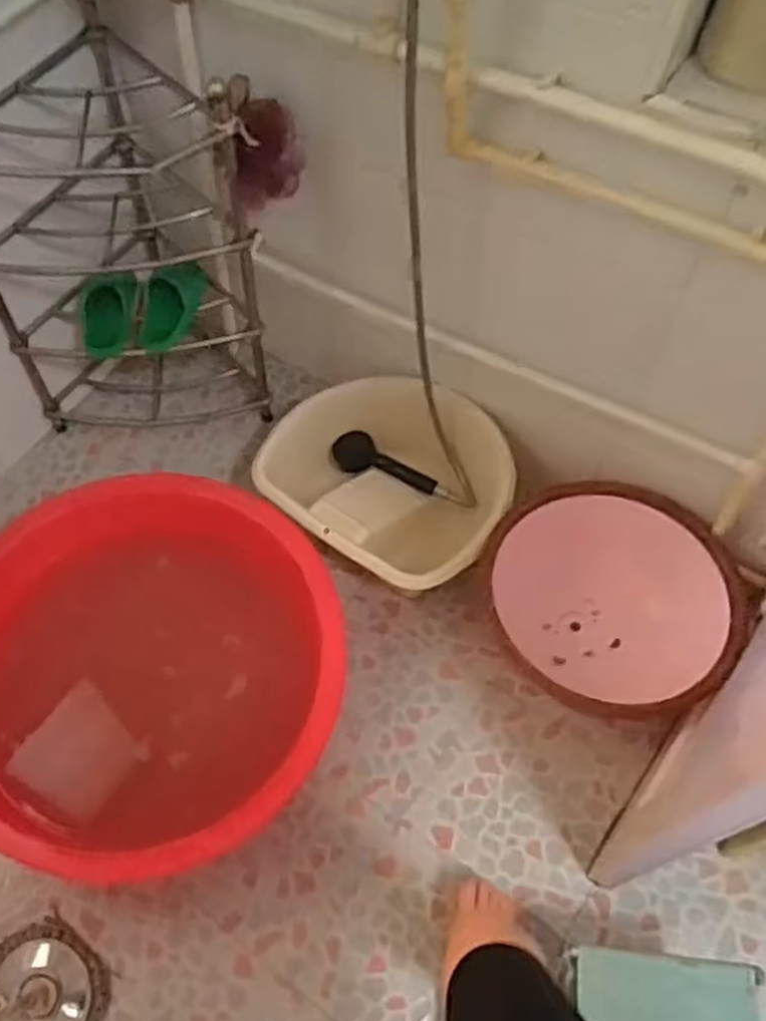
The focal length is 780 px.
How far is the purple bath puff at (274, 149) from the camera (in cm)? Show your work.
Opposite edges: (252, 97), (255, 213)
Actual size ~ 18.9 cm
Size in pixels = sqrt((255 - 252)**2 + (213 - 97)**2) = 116 px
Distance = focal length * actual size / size in pixels = 780 * 18.9 / 116 = 127.1 cm
